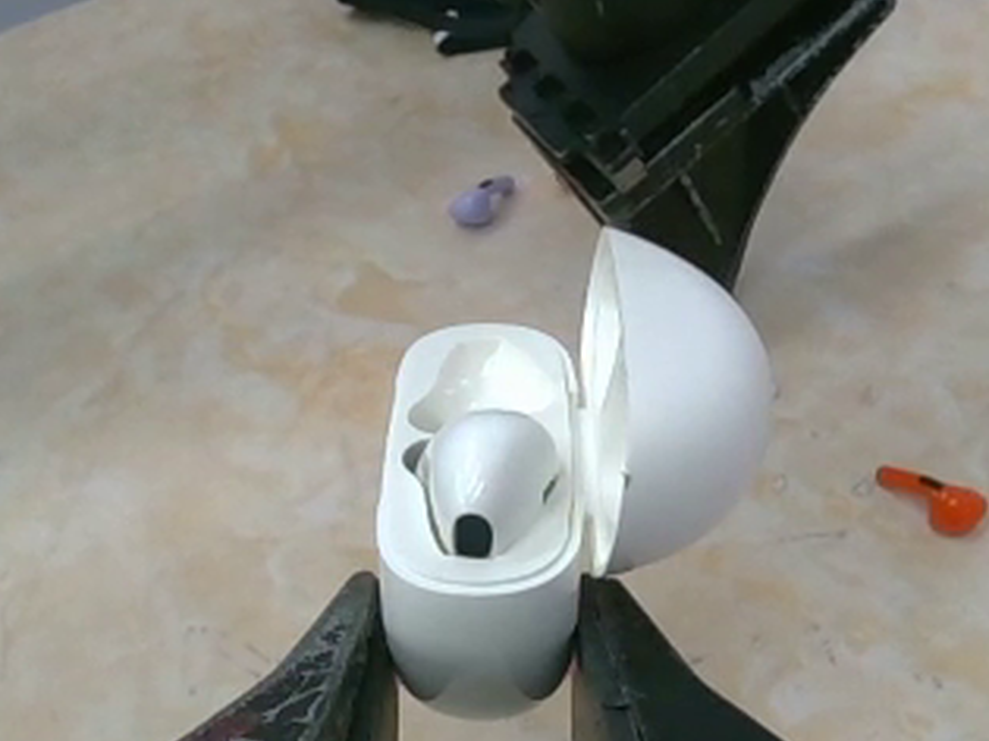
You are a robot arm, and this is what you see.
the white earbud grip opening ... 0.6 inches
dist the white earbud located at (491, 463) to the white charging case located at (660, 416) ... 0.7 inches
